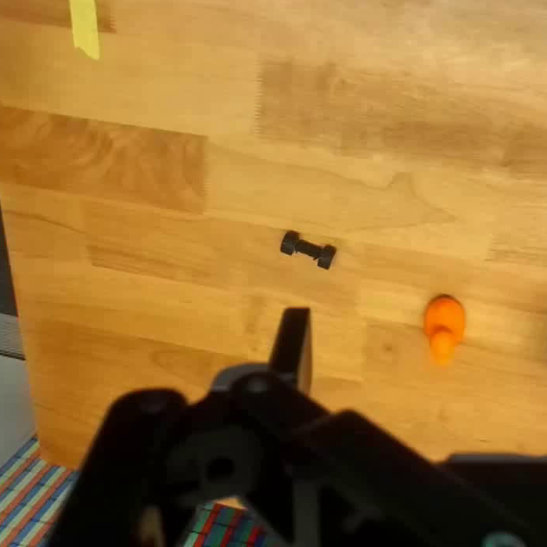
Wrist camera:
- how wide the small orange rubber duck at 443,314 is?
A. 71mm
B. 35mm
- B
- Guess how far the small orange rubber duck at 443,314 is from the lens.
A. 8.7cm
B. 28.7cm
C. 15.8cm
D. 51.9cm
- D
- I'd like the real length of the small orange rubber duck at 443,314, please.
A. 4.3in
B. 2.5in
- B
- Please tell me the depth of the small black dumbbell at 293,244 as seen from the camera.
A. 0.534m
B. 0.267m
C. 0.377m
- A
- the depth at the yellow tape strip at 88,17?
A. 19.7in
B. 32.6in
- A
